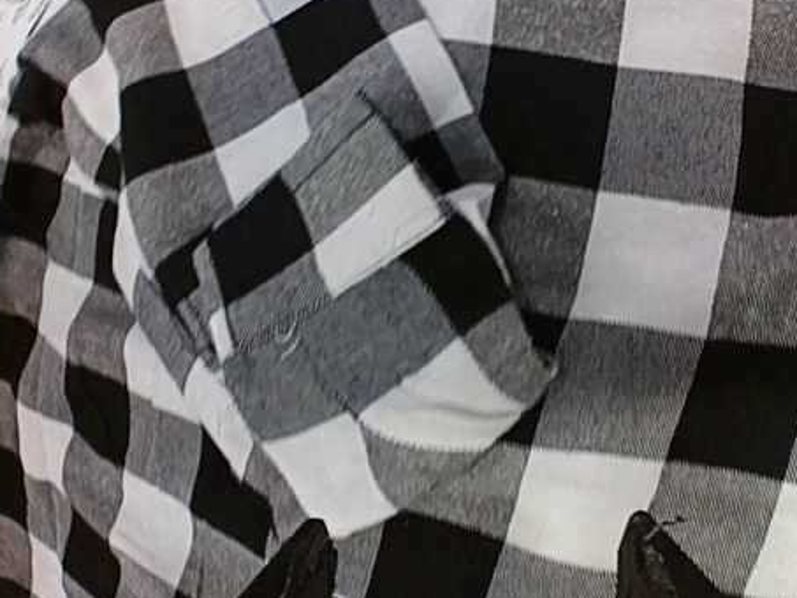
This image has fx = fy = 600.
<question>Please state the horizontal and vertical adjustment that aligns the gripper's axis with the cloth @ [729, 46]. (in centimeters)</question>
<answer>Right by 8.0 centimeters, up by 7.0 centimeters</answer>
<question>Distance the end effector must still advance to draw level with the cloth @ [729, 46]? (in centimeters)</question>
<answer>Roughly 11.3 centimeters</answer>
